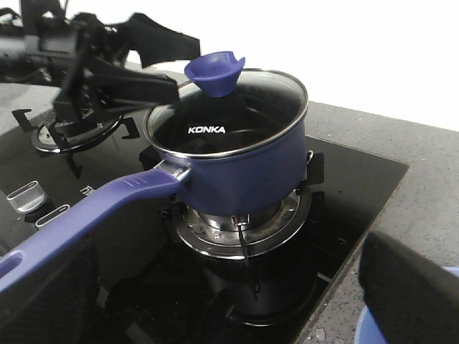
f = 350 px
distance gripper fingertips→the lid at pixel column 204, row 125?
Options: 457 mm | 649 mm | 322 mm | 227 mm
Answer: 227 mm
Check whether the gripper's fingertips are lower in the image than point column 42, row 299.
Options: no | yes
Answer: no
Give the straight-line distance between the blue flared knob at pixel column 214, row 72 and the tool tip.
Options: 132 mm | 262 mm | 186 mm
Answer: 262 mm
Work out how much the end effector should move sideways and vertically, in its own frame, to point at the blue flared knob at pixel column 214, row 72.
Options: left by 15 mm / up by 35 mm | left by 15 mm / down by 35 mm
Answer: left by 15 mm / up by 35 mm
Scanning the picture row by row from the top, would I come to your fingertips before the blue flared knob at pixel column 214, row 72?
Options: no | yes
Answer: no
